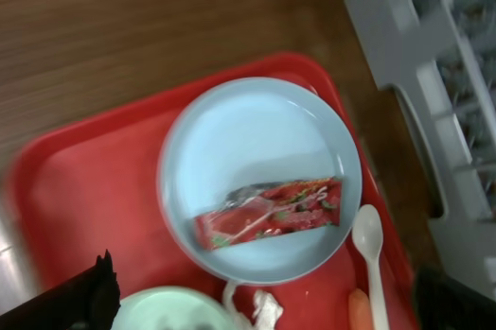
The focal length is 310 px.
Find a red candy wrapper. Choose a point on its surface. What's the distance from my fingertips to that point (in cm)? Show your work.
Where the fingertips would meet: pixel (261, 279), depth ≈ 9.5 cm
Red candy wrapper: pixel (275, 208), depth ≈ 28.8 cm
Ahead = object depth - fingertip depth = 28.8 - 9.5 = 19.3 cm
Right of the fingertips ≈ 1.2 cm
Down from the fingertips ≈ 0.1 cm
Distance = √(ahead² + right² + down²) = √(19.3² + 1.2² + 0.1²) = 19.3 cm
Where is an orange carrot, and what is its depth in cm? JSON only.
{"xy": [360, 307], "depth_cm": 29.1}
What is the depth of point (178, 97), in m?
0.274
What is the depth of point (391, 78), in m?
0.310
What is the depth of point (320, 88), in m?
0.310
